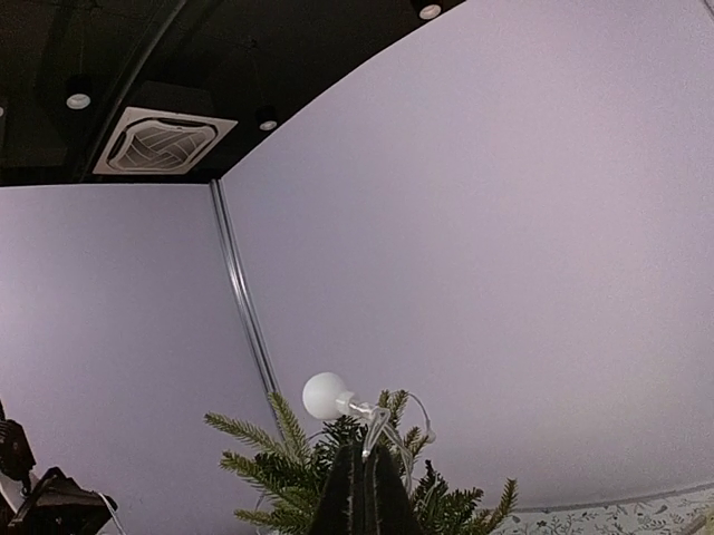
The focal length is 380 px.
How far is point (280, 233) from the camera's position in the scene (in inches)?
35.30

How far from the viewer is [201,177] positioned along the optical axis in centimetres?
371.8

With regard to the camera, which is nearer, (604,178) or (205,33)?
(604,178)

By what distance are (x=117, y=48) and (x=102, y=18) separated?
0.29 meters

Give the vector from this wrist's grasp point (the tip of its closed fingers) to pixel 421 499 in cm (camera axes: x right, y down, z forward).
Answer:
(5.8, 17.1, 22.1)

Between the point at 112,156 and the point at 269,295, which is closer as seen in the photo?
the point at 269,295

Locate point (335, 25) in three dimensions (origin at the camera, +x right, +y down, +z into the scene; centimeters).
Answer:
(-19.2, -192.5, 262.3)

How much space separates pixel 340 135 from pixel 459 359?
1.645 feet

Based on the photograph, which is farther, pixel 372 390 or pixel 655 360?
pixel 372 390

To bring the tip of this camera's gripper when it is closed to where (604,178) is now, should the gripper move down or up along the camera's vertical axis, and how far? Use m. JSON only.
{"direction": "up", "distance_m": 0.184}

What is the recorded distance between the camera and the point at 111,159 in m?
2.46

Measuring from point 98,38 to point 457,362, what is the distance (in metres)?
2.47

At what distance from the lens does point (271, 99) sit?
313.8cm

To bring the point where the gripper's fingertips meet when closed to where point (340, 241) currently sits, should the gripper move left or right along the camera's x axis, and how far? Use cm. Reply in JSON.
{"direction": "left", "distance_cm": 4.0}

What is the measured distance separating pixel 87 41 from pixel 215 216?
5.804ft

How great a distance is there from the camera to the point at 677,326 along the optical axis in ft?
1.43

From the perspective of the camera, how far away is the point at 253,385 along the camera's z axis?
951mm

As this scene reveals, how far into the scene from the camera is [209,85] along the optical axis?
3.02 metres

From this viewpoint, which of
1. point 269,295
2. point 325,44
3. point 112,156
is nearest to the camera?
point 269,295

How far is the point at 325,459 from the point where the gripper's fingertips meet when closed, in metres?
0.21

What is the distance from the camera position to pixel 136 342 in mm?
746

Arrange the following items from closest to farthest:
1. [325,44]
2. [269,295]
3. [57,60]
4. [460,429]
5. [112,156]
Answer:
[460,429] < [269,295] < [57,60] < [112,156] < [325,44]

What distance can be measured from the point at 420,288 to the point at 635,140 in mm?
454

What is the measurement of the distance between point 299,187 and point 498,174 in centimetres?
44.5

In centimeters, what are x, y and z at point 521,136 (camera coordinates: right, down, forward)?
(26.1, -20.8, 55.2)

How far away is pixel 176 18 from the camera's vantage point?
2177 millimetres

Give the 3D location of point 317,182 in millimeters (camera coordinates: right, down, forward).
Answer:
(-91, -182, 810)
